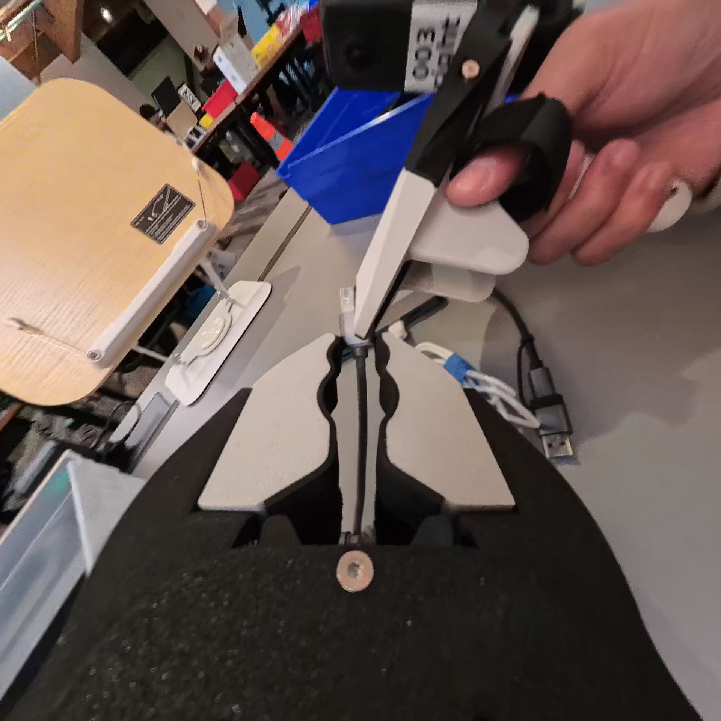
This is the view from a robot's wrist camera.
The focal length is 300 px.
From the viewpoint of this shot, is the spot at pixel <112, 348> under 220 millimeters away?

No.

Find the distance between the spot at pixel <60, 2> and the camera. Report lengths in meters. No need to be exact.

Approximately 4.87 meters.

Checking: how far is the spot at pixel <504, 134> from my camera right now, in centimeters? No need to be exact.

The depth is 11 centimeters.

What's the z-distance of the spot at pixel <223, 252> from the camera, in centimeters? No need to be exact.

The depth is 214 centimeters.

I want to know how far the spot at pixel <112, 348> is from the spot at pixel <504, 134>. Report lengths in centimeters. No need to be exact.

roughly 40 centimeters

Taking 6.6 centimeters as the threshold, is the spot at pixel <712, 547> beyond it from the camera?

Yes.

